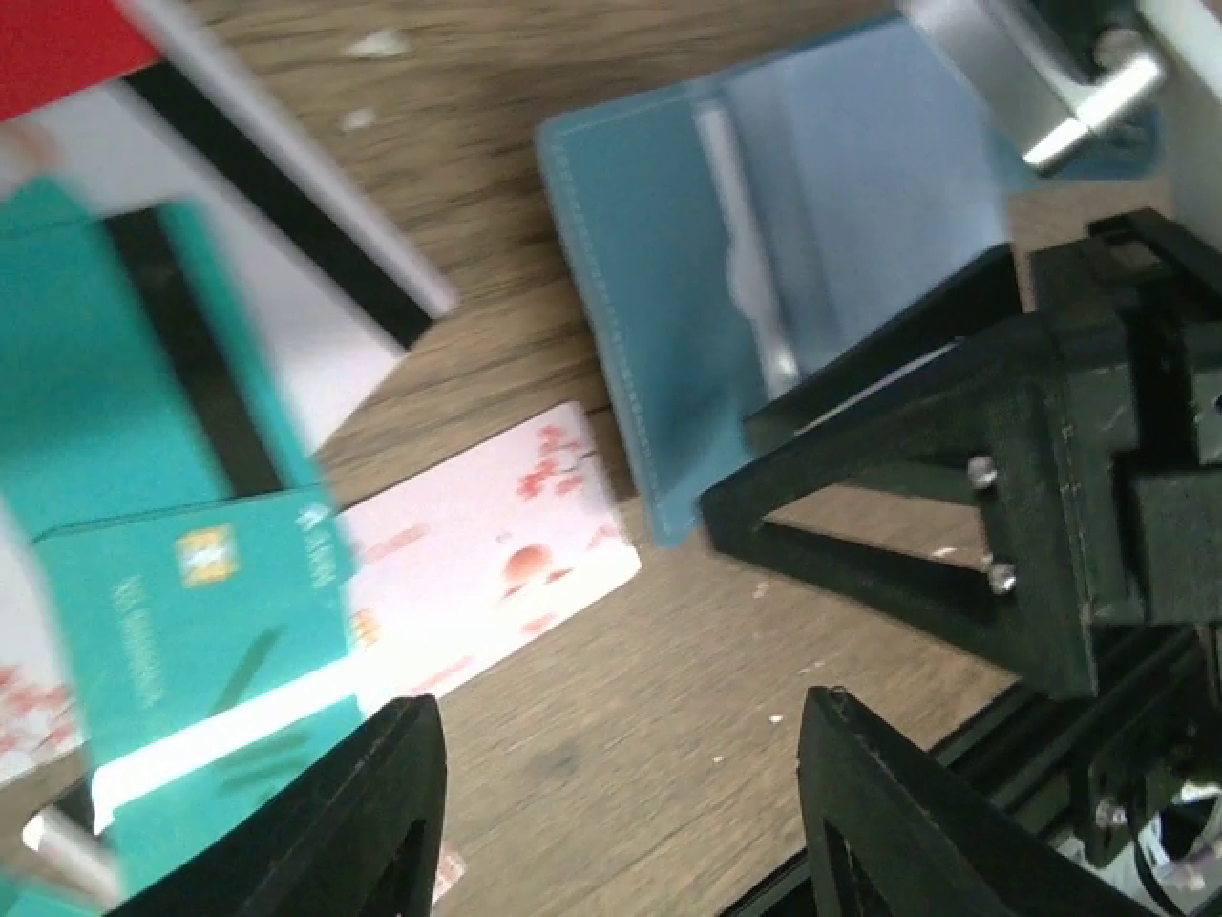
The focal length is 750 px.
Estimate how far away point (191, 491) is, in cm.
15.2
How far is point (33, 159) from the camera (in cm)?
13.2
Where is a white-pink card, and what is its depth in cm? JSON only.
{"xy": [499, 543], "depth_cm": 18.9}
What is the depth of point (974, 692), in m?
0.303
